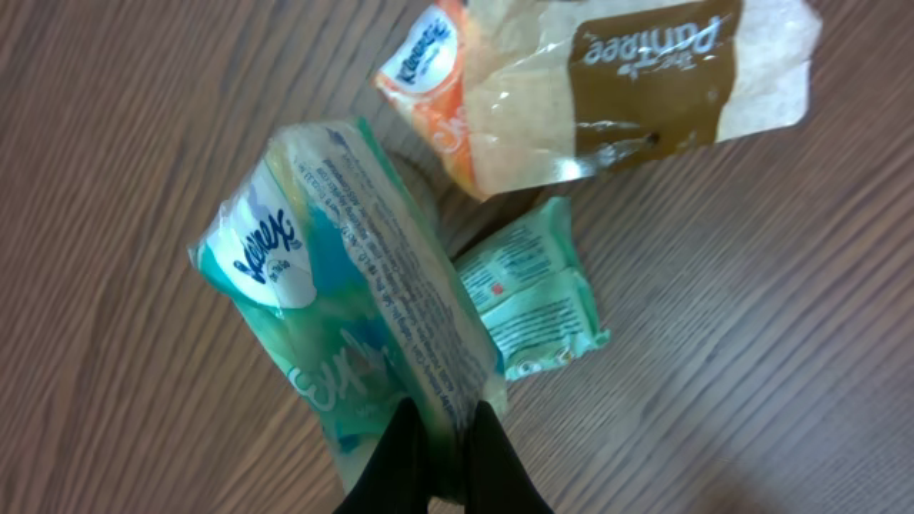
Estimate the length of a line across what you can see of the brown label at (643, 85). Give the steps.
True size ≈ 6.9 cm
Endpoints: (575, 92), (734, 77)
Apparent size = √((734 - 575)² + (92 - 77)²) = 160 px
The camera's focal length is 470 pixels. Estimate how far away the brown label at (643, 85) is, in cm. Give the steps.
Depth = focal length × true size / apparent size = 470 × 6.9 / 160 = 20.3 cm
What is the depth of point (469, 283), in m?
0.220
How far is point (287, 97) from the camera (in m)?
0.224
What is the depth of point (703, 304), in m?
0.241
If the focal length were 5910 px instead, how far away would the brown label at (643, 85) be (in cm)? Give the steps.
Depth = focal length × true size / apparent size = 5910 × 6.9 / 160 = 254.9 cm
